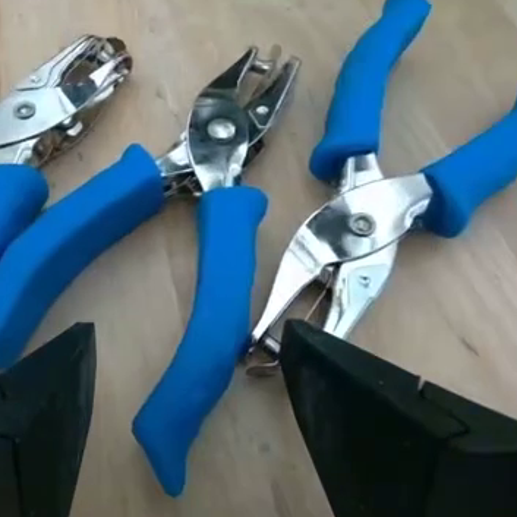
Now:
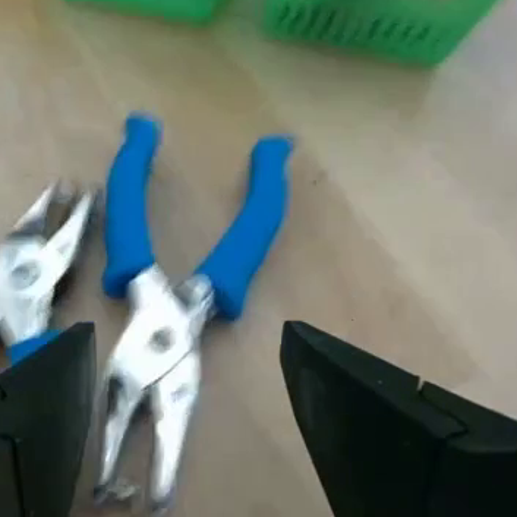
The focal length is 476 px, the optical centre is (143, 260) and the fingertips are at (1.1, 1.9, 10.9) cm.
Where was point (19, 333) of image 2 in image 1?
[207, 185]
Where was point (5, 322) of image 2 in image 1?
[193, 173]
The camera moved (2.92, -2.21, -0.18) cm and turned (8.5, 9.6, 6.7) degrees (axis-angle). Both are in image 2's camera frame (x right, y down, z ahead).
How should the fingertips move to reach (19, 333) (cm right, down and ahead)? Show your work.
Same point in image 1: (207, 185)
Lens distortion: small
Corrected for the turn = (207, 185) rotated by (-8.5, -9.6, -6.7) degrees = (122, 254)
Shift in x = 122 - 19 = 103 px
Pixels from centre = 122 - 143 = -21 px
Depth = (focal length × move right - pixels from centre × move ahead) / shift = (476 × 2.92 - (-21) × (-0.18)) / 103 = (1389.92 - 3.78) / 103 = 1386.14 / 103 = 13.5 cm
Right of the camera = (x - centre x) × depth / focal length = (19 - 143) × 13.5 / 476 = -3.5 cm
Down from the camera = (y - centre y) × depth / focal length = (333 - 260) × 13.5 / 476 = 2.1 cm
Offset = (right, down, depth) - fingertips = (-3.5, 2.1, 13.5) - (1.1, 1.9, 10.9) = (-4.6, 0.2, 2.6) cm
Would the fingertips close on that exact spot? no
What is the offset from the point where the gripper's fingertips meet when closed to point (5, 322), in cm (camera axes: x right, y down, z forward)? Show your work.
Same point in image 1: (193, 173)
Lens distortion: small
Corrected for the turn = (193, 173) rotated by (-8.5, -9.6, -6.7) degrees = (107, 244)
Shift in x = 107 - 5 = 102 px
Pixels from centre = 107 - 143 = -36 px
Depth = (focal length × move right - pixels from centre × move ahead) / shift = (476 × 2.92 - (-36) × (-0.18)) / 102 = (1389.92 - 6.48) / 102 = 1383.44 / 102 = 13.6 cm
Right of the camera = (x - centre x) × depth / focal length = (5 - 143) × 13.6 / 476 = -3.9 cm
Down from the camera = (y - centre y) × depth / focal length = (322 - 260) × 13.6 / 476 = 1.8 cm
Offset = (right, down, depth) - fingertips = (-3.9, 1.8, 13.6) - (1.1, 1.9, 10.9) = (-5.0, -0.1, 2.7) cm
Would the fingertips close on that exact spot? no
